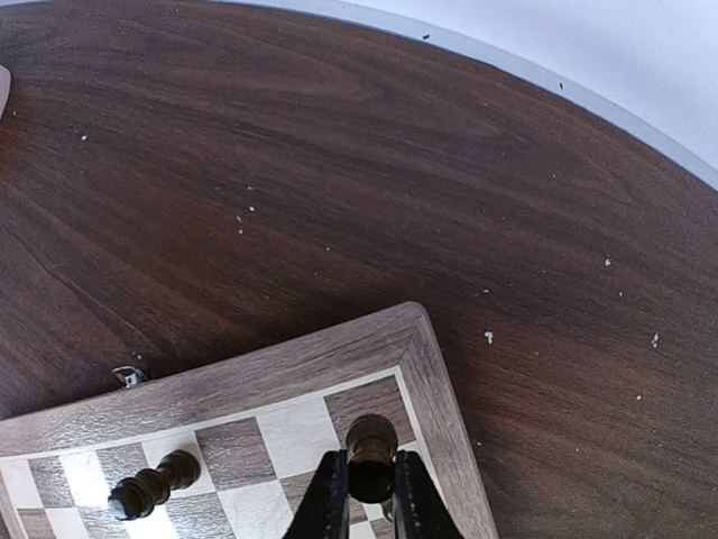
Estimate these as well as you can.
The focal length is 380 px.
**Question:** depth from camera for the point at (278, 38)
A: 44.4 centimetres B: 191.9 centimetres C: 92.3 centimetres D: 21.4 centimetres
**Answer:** D: 21.4 centimetres

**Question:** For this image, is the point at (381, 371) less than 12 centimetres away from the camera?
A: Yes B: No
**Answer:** B: No

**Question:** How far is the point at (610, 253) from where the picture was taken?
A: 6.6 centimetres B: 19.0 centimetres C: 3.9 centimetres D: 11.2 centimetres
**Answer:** B: 19.0 centimetres

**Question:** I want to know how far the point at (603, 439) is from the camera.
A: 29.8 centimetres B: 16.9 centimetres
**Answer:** B: 16.9 centimetres

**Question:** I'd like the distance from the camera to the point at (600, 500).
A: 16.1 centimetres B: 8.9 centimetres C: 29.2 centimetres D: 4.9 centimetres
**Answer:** A: 16.1 centimetres

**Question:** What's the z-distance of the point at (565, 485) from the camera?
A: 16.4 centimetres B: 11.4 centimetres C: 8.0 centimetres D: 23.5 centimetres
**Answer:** A: 16.4 centimetres

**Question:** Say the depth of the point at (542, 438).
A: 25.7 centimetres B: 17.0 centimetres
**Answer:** B: 17.0 centimetres

